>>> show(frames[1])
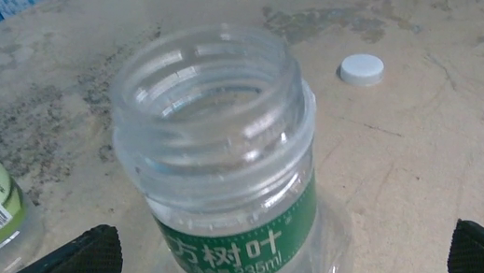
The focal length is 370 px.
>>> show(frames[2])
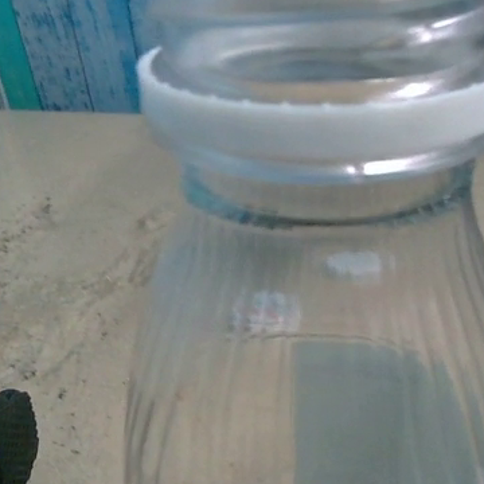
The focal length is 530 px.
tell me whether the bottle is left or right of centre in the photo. right
